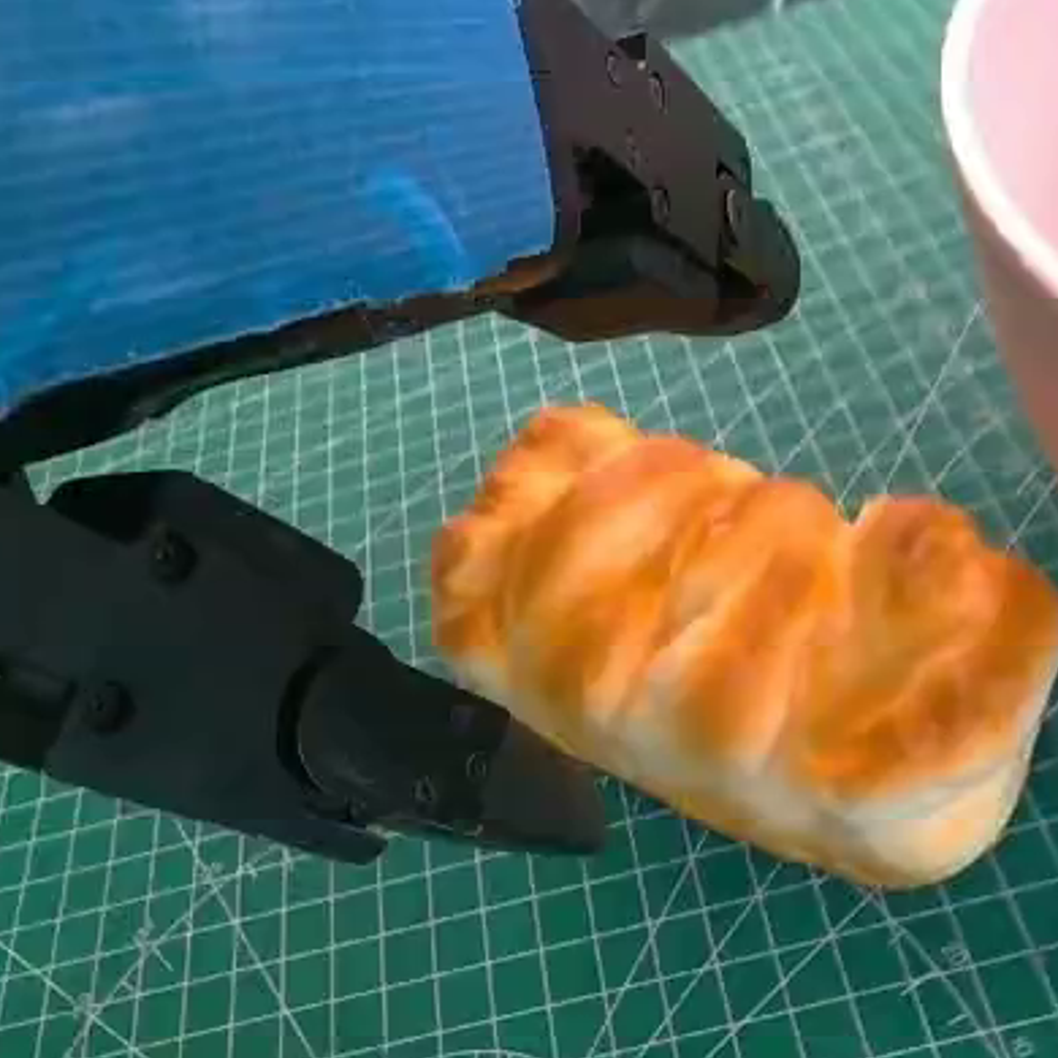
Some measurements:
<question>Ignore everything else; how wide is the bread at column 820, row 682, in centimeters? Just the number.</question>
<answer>5.7</answer>
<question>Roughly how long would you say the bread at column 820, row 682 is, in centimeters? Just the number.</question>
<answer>10.1</answer>
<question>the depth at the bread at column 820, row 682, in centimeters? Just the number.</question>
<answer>15.5</answer>
